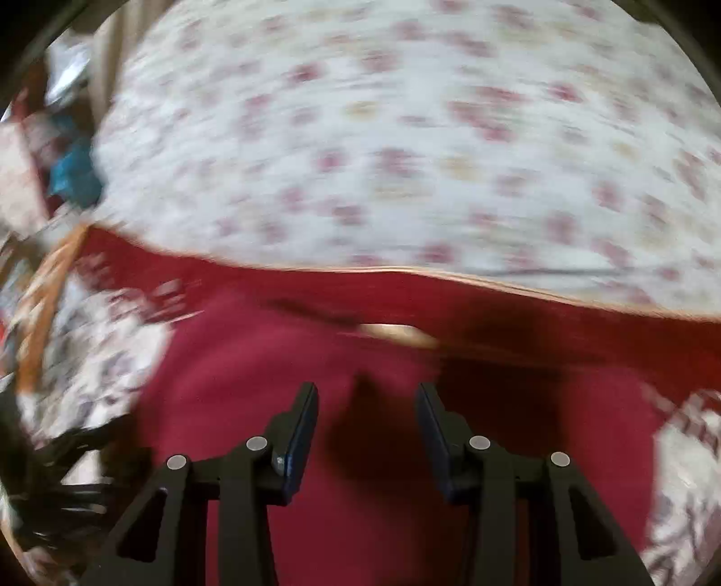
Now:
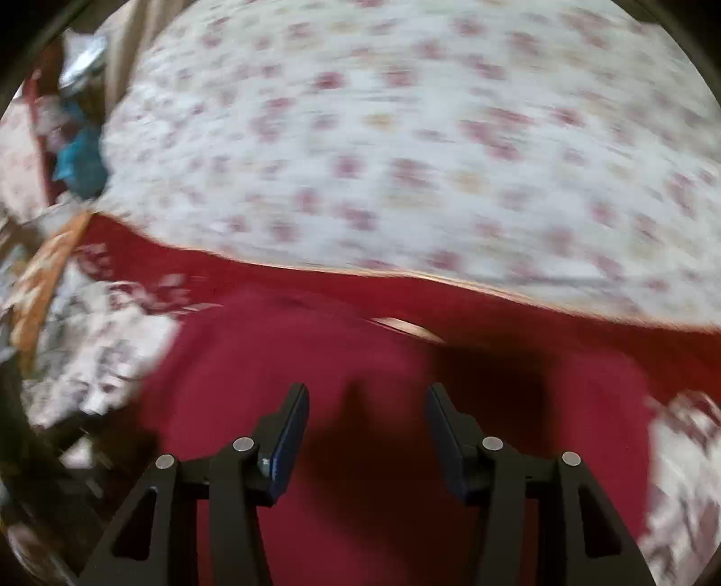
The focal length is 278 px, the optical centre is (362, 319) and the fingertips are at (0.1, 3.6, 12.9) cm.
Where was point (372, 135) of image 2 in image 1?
[355, 125]
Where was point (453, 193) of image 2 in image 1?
[444, 181]
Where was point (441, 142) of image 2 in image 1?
[428, 127]
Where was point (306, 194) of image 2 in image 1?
[292, 191]
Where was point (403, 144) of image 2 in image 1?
[387, 133]
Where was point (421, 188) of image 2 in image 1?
[410, 178]
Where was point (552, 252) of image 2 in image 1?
[554, 241]
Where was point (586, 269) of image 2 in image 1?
[592, 258]
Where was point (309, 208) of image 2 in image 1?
[296, 206]
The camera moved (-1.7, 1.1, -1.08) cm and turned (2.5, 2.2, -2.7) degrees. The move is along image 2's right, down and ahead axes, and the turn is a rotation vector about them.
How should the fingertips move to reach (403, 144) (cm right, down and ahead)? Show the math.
Same point in image 1: (387, 133)
Lens distortion: large, but it mostly cancels out here
With the camera's turn undone = (387, 133) rotated by (-2.5, -2.2, 2.7) degrees = (384, 152)
Shift in x = 384 − 403 = -19 px
Pixels from centre = 384 − 362 = 22 px
Depth = (focal length × move right − pixels from centre × move ahead) ÷ shift = (278 × (-1.7) − 22 × (-1.08)) ÷ (-19) = (-472.6 − (-23.76)) ÷ (-19) = -448.84 ÷ (-19) = 23.6 cm
Right of the camera ≈ 4.1 cm
Down from the camera ≈ -17.5 cm
Offset = (right, down, depth) − fingertips = (4.1, -17.5, 23.6) − (0.1, 3.6, 12.9) = (4.0, -21.1, 10.7) cm
If I closed now, would that point be between the fingertips? no
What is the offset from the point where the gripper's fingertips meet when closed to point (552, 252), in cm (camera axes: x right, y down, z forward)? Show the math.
Same point in image 1: (554, 241)
Lens distortion: too large to triangulate
Depth ≈ 21.1 cm
Right of the camera ≈ 17.8 cm
Down from the camera ≈ -6.3 cm
Offset = (right, down, depth) − fingertips = (17.8, -6.3, 21.1) − (0.1, 3.6, 12.9) = (17.7, -9.9, 8.2) cm
If I closed now, would that point be between the fingertips? no
